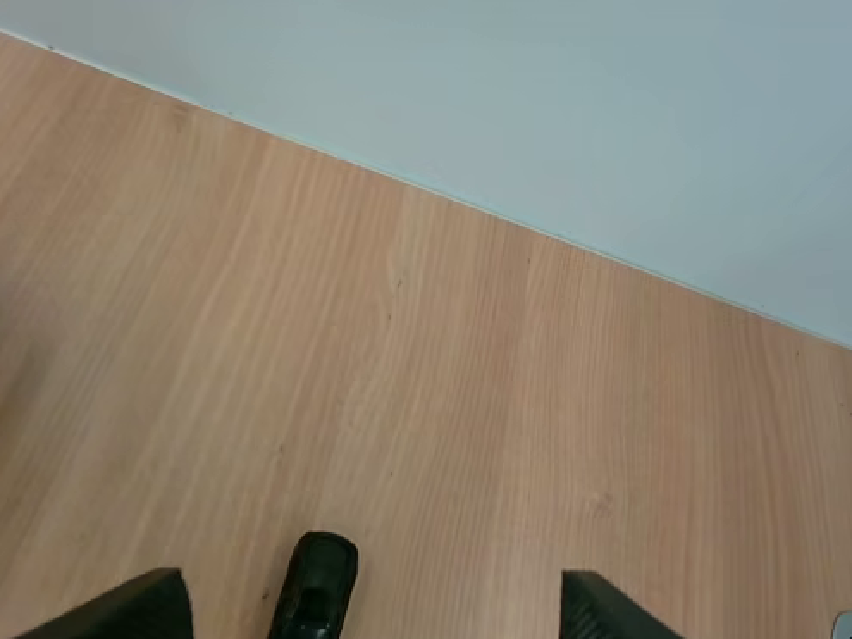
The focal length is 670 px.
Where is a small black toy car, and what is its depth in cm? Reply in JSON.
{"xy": [307, 617], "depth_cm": 26.1}
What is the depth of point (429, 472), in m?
0.326
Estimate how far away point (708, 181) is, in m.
0.365
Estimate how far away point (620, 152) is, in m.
0.358
